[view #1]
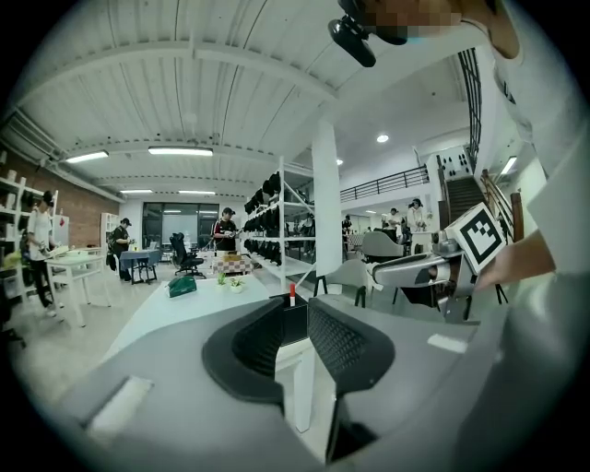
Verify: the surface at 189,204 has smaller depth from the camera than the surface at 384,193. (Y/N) Y
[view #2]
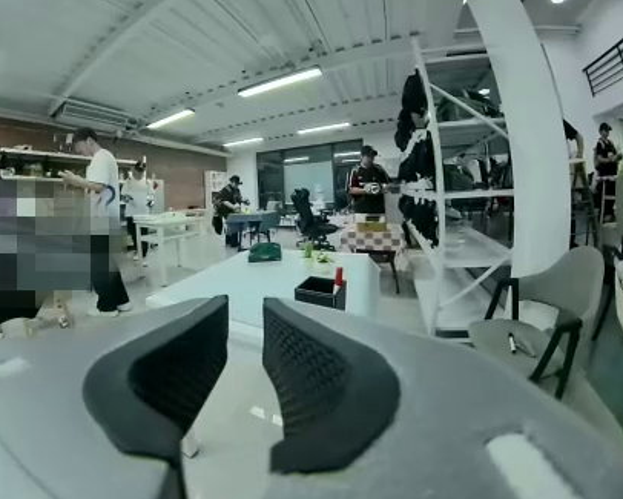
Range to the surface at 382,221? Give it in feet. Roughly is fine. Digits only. 8
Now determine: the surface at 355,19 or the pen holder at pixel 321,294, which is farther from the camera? surface at 355,19
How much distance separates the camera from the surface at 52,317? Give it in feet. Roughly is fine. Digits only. 4
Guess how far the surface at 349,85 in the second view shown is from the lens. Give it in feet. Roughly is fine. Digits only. 11
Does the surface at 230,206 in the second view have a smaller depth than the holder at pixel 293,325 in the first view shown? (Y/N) N
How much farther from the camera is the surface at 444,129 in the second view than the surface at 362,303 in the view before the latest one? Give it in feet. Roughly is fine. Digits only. 1
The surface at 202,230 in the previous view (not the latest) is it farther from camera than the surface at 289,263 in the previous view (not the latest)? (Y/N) Y
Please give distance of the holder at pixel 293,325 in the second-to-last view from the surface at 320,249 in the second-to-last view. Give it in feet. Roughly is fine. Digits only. 4
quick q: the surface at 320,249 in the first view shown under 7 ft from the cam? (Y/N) Y
